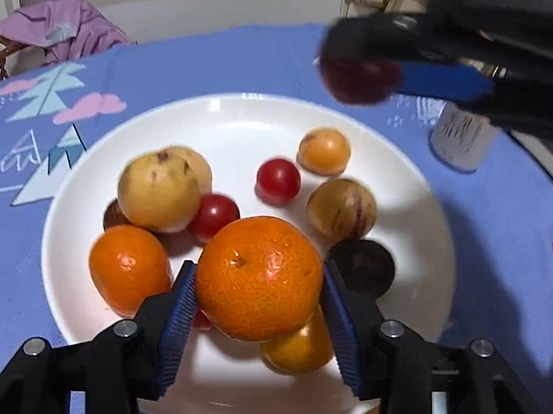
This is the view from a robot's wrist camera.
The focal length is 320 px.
Carrying the white plate at [427, 213] to the small yellow-orange fruit at [300, 348] means a horizontal move to the left in the frame.
the orange at [259, 278] is the destination; in depth from the camera, the white plate at [427, 213] goes closer
Considering only the image's vertical axis, the way the orange at [259, 278] lies from the small yellow-orange fruit at [300, 348] is up.
toward the small yellow-orange fruit at [300, 348], the camera-relative depth direction for the white plate at [427, 213]: closer
Moving the orange at [259, 278] over to the white plate at [427, 213] requires a horizontal shift in the frame to the right.
Toward the small yellow-orange fruit at [300, 348], the white plate at [427, 213] must move in the image in this vertical direction: down.
